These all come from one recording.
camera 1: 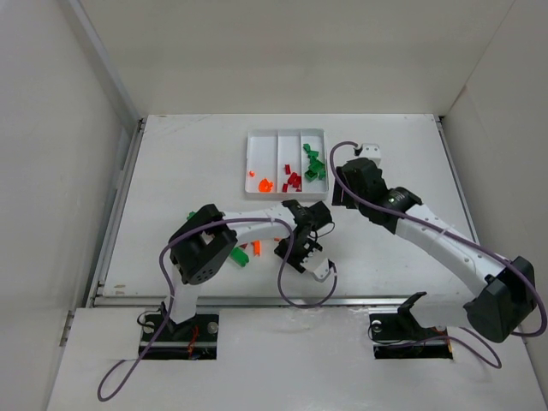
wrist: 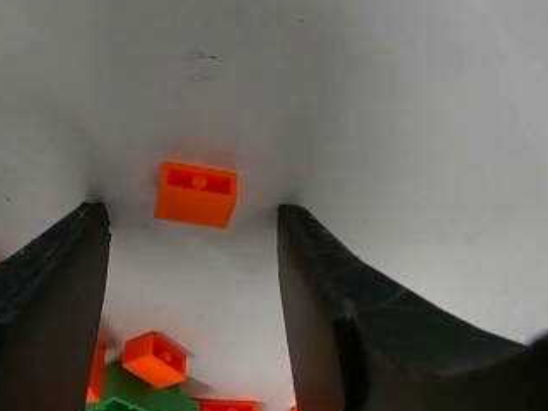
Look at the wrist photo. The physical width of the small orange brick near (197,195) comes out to 17 millimeters.
